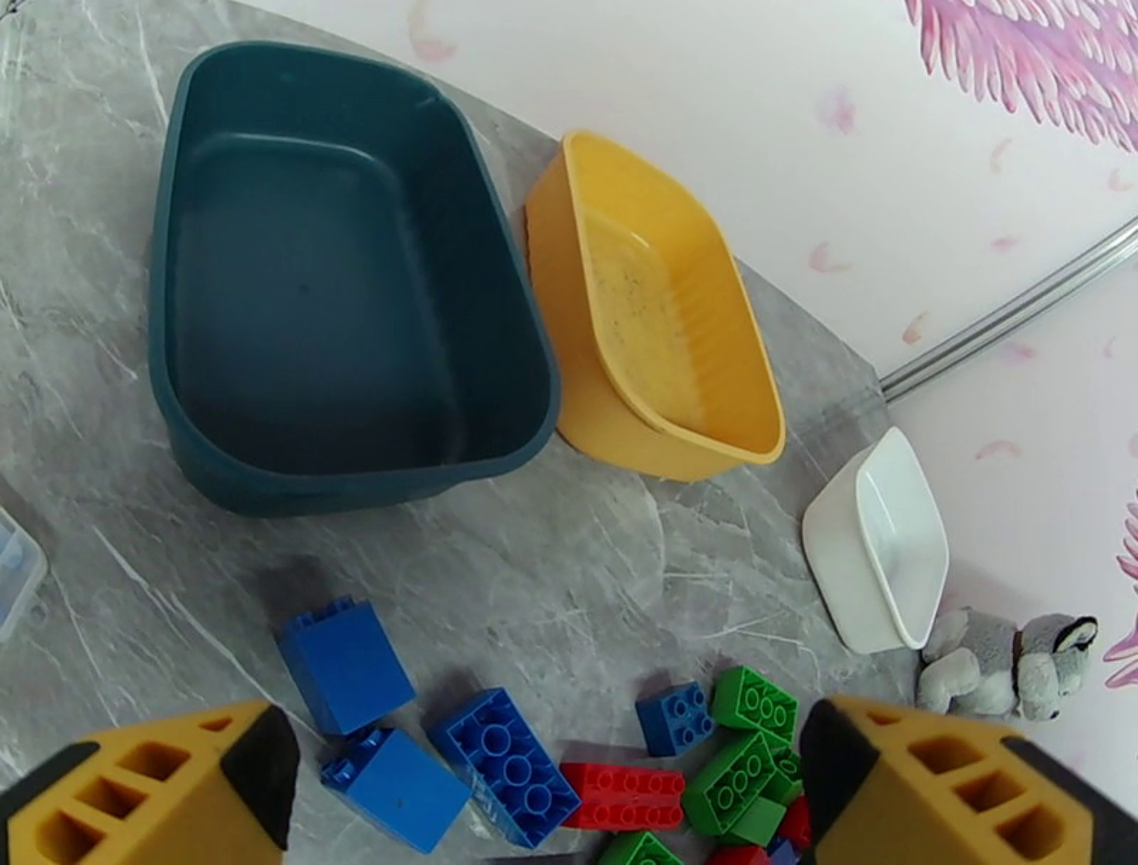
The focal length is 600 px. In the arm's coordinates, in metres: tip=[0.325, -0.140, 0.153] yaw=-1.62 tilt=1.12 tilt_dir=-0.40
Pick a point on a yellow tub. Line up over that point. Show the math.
Yellow tub: at (669, 394)
Spot straight below the gripper: (345, 736)
Offset right in the picture: about 0.201 m
Offset up in the picture: about 0.233 m
Picture right, in the arm's axes = (cos(yaw), sin(yaw)) = (cos(-1.62), sin(-1.62)) = (-0.049, -0.999)
Picture up, in the arm's axes = (-sin(yaw), cos(yaw)) = (0.999, -0.049)
Move = offset right * picture right + offset up * picture up = 0.201 * (-0.049, -0.999) + 0.233 * (0.999, -0.049) = (0.223, -0.212) m
Target = tip + move = (0.325, -0.140) + (0.223, -0.212) = (0.548, -0.352) m
Distance to move = sqrt(0.223^2 + (-0.212)^2) = 0.308 m
Lined up before moving (within 0.02 m)? 0.308 >= 0.02, so no
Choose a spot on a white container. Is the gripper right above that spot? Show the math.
White container: at (875, 572)
Spot straight below the gripper: (345, 736)
Offset right in the picture: about 0.355 m
Offset up in the picture: about 0.112 m
Picture right, in the arm's axes = (cos(yaw), sin(yaw)) = (cos(-1.62), sin(-1.62)) = (-0.049, -0.999)
Picture up, in the arm's axes = (-sin(yaw), cos(yaw)) = (0.999, -0.049)
Move = offset right * picture right + offset up * picture up = 0.355 * (-0.049, -0.999) + 0.112 * (0.999, -0.049) = (0.094, -0.360) m
Target = tip + move = (0.325, -0.140) + (0.094, -0.360) = (0.419, -0.500) m
Distance to move = sqrt(0.094^2 + (-0.360)^2) = 0.372 m
Lined up (within 0.02 m)? 0.372 >= 0.02, so no
